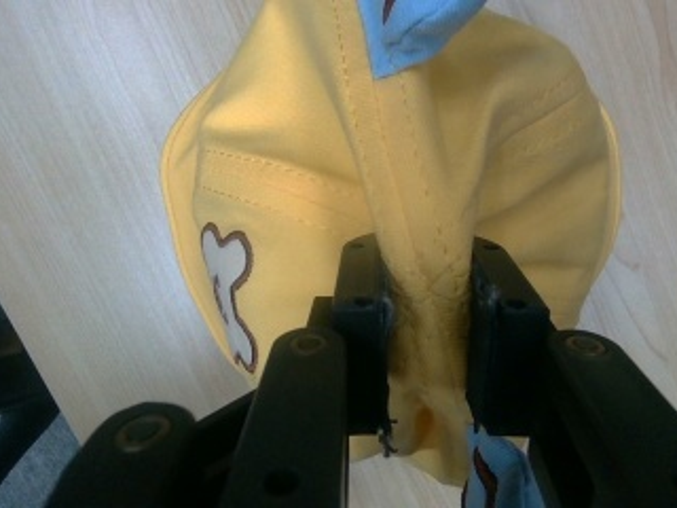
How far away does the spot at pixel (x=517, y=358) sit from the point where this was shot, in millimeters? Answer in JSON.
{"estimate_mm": 76}

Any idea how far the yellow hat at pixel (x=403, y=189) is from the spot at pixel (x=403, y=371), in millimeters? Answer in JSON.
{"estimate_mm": 38}

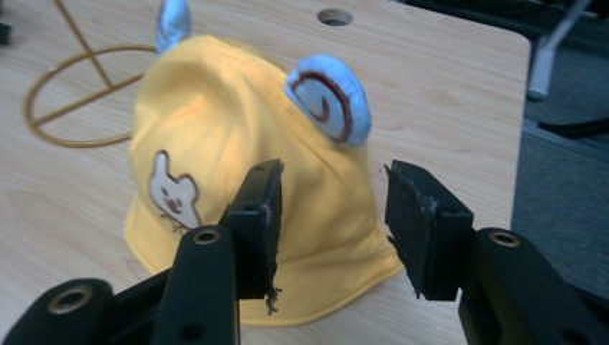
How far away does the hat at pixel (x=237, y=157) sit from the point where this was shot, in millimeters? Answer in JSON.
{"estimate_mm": 144}

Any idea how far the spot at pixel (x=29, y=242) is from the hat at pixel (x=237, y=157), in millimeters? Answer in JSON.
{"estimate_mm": 201}

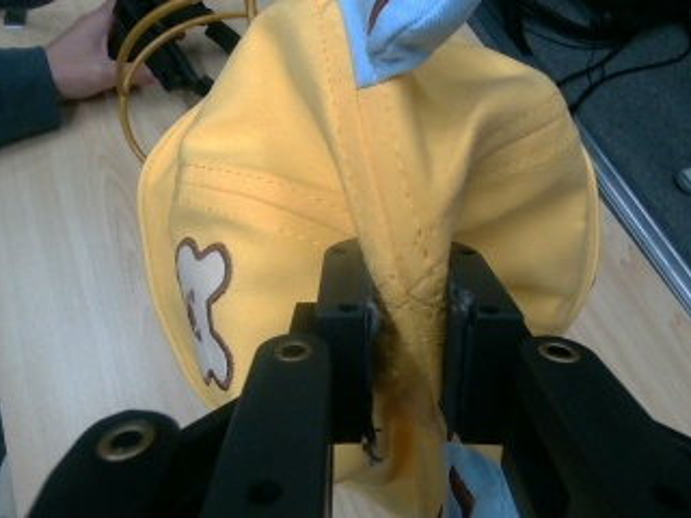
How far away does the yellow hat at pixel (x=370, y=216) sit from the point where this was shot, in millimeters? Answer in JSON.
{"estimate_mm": 90}

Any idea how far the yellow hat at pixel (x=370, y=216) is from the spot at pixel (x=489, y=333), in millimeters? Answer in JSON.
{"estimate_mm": 31}

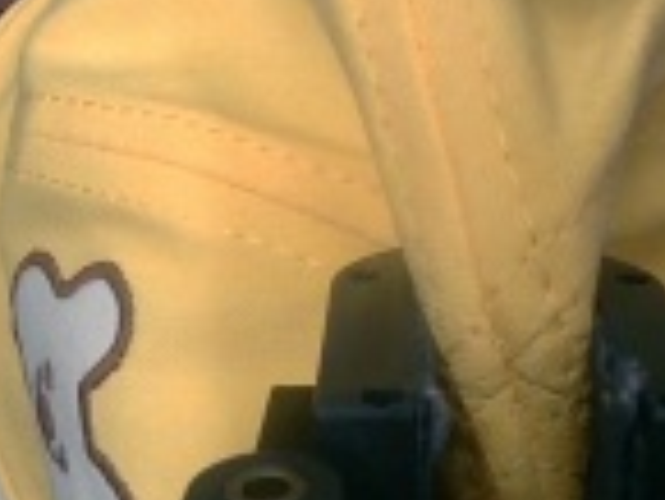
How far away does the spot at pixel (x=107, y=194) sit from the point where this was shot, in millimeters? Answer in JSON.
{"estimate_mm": 124}

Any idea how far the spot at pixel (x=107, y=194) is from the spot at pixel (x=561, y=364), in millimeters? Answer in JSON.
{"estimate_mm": 61}

